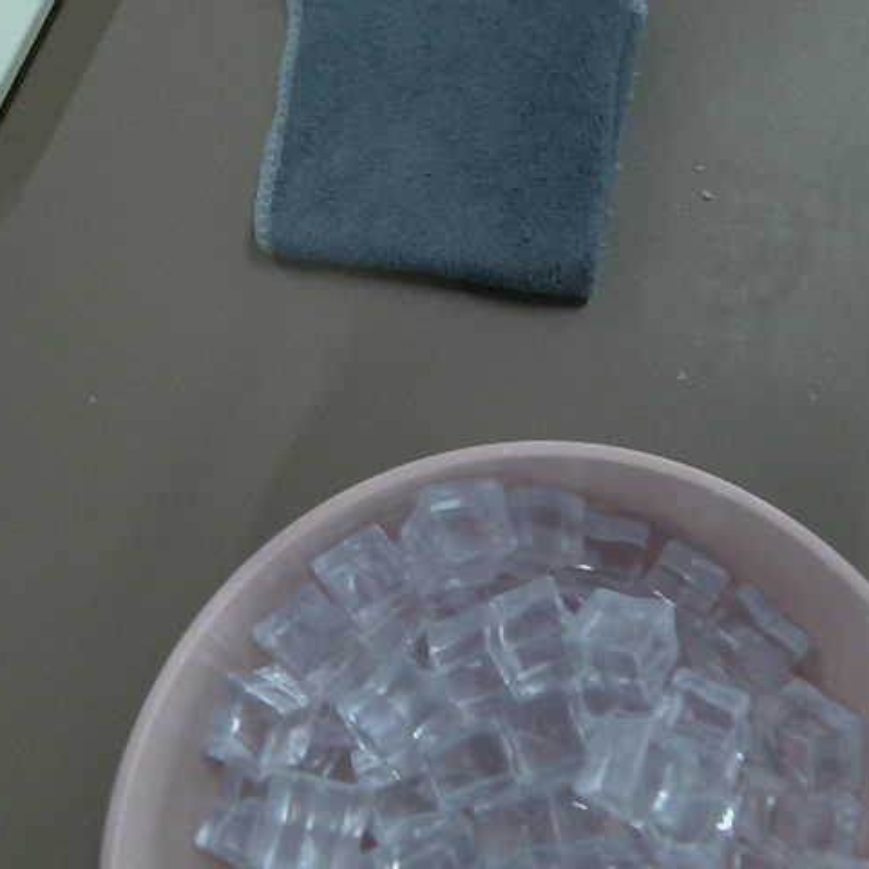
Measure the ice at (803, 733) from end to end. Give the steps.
Physical span ≈ 2.9 cm
Opposite edges: (755, 731), (865, 737)
Span in pixels = √((865 - 755)² + (737 - 731)²) = 110 px
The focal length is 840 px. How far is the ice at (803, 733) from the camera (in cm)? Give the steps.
Depth = focal length · physical span / span in pixels = 840 · 2.9 / 110 = 22.1 cm
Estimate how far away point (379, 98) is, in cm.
30.4
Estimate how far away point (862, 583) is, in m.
0.208
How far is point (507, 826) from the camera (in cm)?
23.3
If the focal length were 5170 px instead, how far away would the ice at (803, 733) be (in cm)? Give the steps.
Depth = focal length · physical span / span in pixels = 5170 · 2.9 / 110 = 136.3 cm
